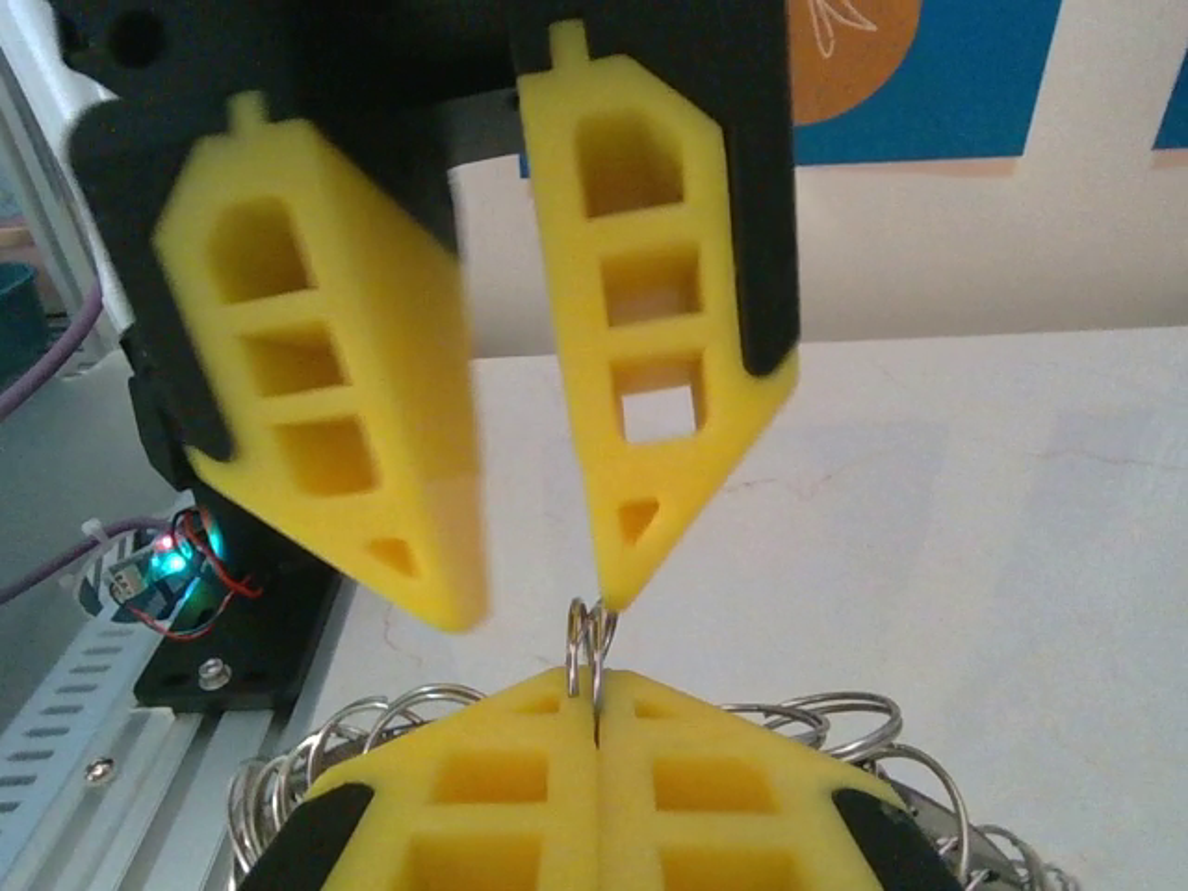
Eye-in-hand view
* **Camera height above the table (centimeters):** 25
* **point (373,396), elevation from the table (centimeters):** 21
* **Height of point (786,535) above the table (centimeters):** 0
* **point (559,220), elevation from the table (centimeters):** 23
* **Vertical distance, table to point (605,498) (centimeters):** 20
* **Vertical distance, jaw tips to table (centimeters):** 17
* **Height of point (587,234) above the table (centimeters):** 23
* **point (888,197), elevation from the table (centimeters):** 10
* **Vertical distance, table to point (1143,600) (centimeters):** 0
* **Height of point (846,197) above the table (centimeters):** 10
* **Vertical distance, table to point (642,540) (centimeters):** 20
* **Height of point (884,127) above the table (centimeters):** 15
